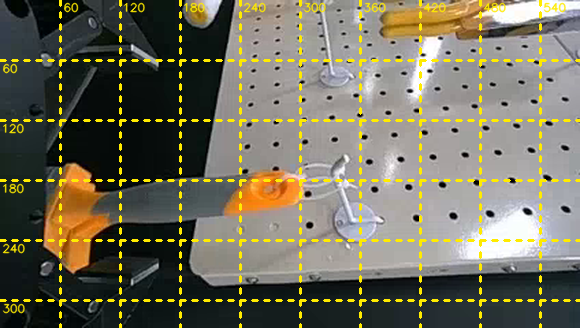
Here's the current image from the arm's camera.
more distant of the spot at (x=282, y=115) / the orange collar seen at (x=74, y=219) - the spot at (x=282, y=115)
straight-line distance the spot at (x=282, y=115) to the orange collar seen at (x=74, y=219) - 20 cm
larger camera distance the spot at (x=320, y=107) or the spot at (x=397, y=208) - the spot at (x=320, y=107)
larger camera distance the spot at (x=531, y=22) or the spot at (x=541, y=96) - the spot at (x=541, y=96)
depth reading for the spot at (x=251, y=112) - 32 cm
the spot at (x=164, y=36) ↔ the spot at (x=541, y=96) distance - 50 cm
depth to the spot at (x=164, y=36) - 46 cm
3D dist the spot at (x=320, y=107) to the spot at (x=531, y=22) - 19 cm
